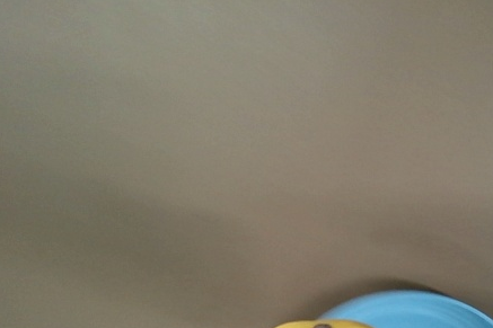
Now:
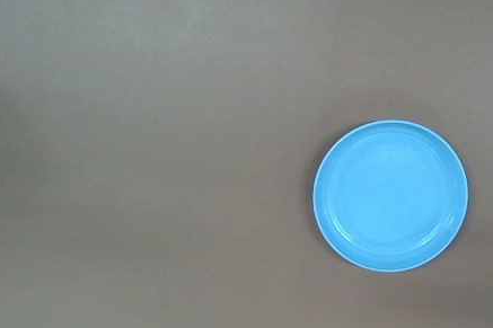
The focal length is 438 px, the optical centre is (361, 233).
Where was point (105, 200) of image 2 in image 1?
out of view
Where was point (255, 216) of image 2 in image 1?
out of view
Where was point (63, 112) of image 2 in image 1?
out of view
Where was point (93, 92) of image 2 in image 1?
out of view
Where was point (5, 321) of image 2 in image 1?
out of view
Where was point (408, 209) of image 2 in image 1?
out of view
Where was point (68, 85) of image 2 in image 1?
out of view
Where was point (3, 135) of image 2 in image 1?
out of view
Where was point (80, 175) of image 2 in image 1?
out of view
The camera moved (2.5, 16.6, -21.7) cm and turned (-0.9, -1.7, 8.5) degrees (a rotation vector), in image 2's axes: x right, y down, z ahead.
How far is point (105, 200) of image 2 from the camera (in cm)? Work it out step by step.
In image 1: out of view, so can't triangulate
Estimated depth ≈ 57.6 cm
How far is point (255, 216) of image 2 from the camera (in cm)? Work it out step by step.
In image 1: out of view, so can't triangulate
Estimated depth ≈ 58.5 cm
